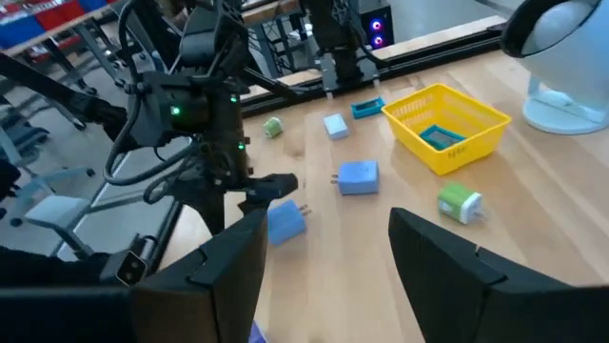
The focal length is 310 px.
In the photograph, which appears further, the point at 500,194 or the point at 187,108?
the point at 500,194

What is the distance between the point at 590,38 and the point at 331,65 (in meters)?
0.532

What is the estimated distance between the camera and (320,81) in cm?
74.6

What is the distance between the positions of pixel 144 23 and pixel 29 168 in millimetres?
3143

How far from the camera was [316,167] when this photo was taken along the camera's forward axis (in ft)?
1.748

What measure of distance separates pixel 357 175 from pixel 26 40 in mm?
4582

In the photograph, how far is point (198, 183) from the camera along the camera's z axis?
345 millimetres

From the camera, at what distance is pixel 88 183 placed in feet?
8.638

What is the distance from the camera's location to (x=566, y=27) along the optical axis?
0.355 metres

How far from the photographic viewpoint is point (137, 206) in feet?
7.046

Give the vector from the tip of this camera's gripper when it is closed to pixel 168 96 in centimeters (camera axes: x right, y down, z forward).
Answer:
(-14.4, -9.1, 19.5)

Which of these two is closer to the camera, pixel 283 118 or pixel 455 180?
pixel 455 180

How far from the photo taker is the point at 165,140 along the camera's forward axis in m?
0.322

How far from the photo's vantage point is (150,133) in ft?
1.052

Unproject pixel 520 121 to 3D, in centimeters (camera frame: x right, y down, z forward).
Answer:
(33.3, -7.5, 46.9)

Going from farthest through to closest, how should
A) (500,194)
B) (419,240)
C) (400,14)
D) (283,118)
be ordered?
1. (400,14)
2. (283,118)
3. (500,194)
4. (419,240)

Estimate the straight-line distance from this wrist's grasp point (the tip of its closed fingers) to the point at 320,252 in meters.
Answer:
0.301

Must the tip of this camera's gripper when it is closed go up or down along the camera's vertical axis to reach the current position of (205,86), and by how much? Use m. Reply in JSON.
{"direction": "up", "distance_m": 0.108}

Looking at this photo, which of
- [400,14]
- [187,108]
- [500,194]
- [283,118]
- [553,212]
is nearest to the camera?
[187,108]

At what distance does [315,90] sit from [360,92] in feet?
0.344

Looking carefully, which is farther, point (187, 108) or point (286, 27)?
point (286, 27)

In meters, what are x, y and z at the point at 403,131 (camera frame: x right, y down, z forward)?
(0.150, -0.059, 0.460)

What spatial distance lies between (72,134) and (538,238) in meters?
4.562

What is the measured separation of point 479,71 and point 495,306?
674mm

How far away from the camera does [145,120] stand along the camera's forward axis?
0.320 meters

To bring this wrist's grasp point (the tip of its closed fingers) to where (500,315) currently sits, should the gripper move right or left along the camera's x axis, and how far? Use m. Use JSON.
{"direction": "right", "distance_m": 0.025}

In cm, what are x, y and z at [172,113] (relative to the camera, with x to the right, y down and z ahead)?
(-13.0, -5.6, 30.5)
